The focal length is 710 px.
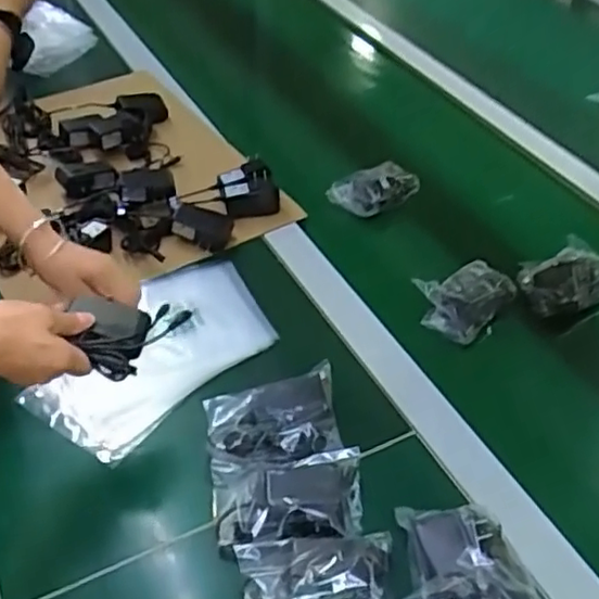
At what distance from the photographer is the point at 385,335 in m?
0.819

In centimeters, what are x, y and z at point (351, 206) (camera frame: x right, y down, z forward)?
(7.1, -12.7, 97.3)

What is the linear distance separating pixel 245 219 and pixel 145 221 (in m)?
0.128

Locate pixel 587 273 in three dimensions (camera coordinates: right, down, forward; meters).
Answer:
(0.337, -0.030, 0.833)

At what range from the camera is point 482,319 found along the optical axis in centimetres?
79.3

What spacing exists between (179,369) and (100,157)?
427mm

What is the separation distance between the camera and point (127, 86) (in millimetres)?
1115

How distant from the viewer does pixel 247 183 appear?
918 mm

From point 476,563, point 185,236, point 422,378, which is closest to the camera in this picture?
point 476,563

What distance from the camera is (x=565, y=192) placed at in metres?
0.982

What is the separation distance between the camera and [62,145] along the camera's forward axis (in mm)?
1040

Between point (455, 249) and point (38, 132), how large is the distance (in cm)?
65.0

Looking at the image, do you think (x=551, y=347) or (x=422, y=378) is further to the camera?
(x=551, y=347)

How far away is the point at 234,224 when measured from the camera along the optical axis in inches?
35.76

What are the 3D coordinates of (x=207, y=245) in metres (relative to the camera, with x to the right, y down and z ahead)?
(-0.115, -0.067, 0.886)

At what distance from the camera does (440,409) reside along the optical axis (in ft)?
2.416

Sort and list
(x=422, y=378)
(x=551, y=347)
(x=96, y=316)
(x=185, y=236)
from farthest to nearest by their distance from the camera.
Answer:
1. (x=551, y=347)
2. (x=185, y=236)
3. (x=422, y=378)
4. (x=96, y=316)

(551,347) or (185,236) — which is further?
(551,347)

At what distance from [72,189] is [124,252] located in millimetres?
134

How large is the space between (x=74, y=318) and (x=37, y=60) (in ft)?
2.770

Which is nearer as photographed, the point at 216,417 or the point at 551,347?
the point at 216,417

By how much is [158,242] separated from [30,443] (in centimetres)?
29.2

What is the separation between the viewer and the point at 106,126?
3.382 feet
